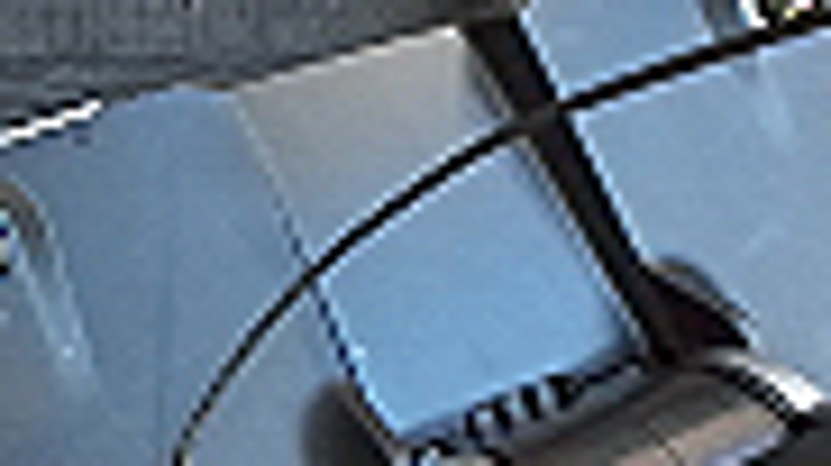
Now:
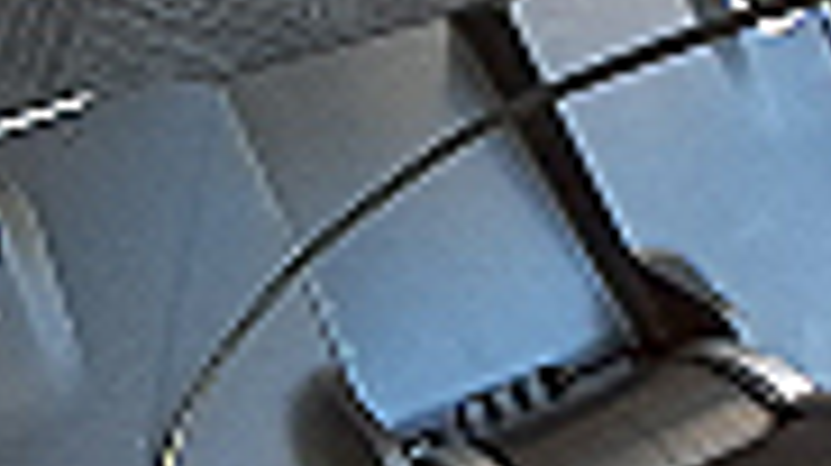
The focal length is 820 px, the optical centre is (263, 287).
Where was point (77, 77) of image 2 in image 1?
out of view
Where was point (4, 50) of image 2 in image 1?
out of view
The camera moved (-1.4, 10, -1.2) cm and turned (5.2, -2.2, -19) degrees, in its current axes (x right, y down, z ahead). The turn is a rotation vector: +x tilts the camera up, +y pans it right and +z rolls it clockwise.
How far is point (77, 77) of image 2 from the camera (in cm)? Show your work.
Same point in image 1: out of view, so can't triangulate
Estimated depth ≈ 70.8 cm
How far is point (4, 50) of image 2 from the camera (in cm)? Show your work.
Same point in image 1: out of view, so can't triangulate
Estimated depth ≈ 69.5 cm
